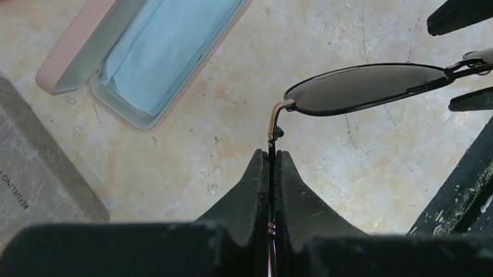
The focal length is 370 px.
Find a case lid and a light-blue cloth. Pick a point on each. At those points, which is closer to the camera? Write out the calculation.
Case lid: at (115, 2), depth: about 23.4 cm
Light-blue cloth: at (194, 1), depth: about 30.6 cm
Comparison: 23.4 < 30.6
Closer: case lid
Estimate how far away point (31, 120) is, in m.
0.304
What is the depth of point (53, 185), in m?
0.284
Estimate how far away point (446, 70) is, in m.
0.133
